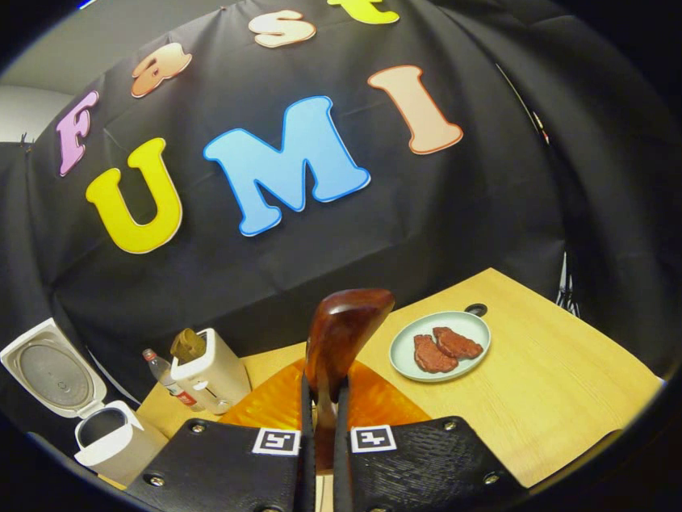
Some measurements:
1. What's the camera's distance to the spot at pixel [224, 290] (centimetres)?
Approximately 62.6 centimetres.
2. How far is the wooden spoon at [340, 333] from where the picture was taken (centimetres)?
I'd say 8.6 centimetres.
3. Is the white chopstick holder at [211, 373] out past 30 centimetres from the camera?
Yes.
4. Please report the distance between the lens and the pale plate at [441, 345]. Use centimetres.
45.5 centimetres or so.
